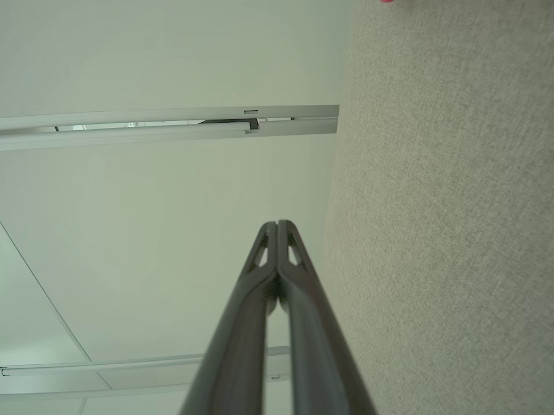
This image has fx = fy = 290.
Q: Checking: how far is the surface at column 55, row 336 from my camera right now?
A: Roughly 39.4 inches.
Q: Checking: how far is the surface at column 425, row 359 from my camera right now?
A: Roughly 8.3 inches.
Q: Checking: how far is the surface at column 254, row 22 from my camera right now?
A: Roughly 24.4 inches.
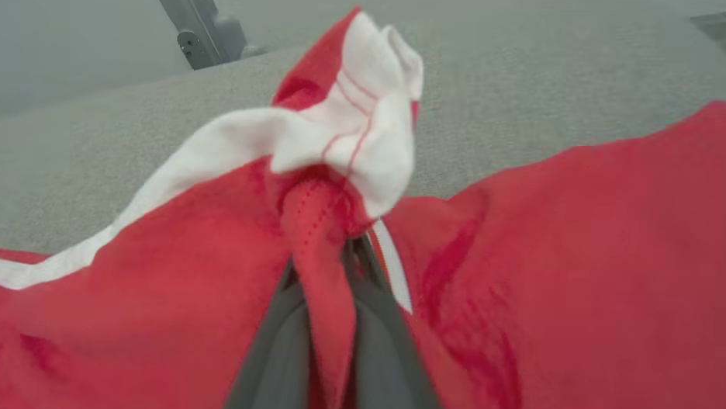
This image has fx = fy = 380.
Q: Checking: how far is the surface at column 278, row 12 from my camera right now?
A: Roughly 23.0 inches.
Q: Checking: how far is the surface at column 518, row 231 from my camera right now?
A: Roughly 7.1 inches.
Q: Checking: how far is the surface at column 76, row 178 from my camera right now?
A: Roughly 10.1 inches.
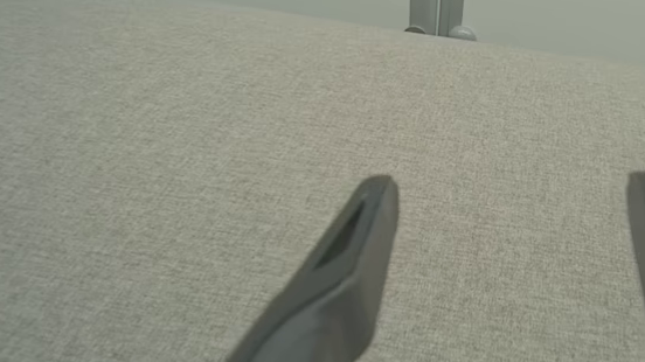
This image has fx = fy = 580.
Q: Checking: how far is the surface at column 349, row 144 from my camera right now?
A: Roughly 12.2 inches.
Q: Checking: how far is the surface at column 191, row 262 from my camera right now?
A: Roughly 10.0 inches.
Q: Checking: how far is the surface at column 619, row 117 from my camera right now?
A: Roughly 13.0 inches.
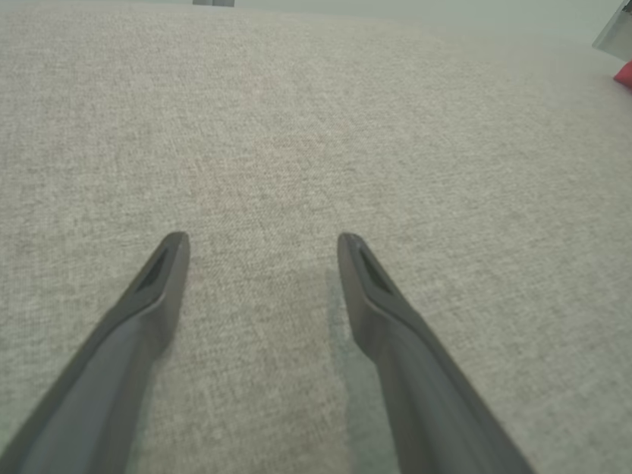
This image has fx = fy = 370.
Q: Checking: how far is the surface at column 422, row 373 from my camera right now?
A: Roughly 2.7 inches.
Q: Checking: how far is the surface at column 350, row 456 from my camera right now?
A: Roughly 3.4 inches.
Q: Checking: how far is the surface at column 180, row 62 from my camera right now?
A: Roughly 6.9 inches.
